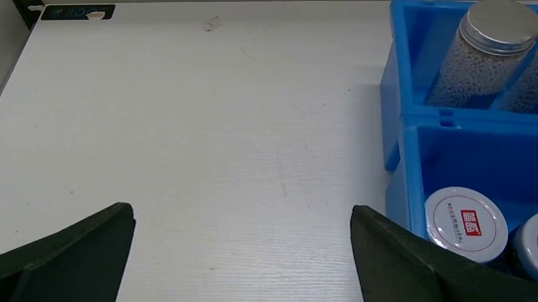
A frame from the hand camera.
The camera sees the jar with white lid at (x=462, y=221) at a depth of 11.3 inches.
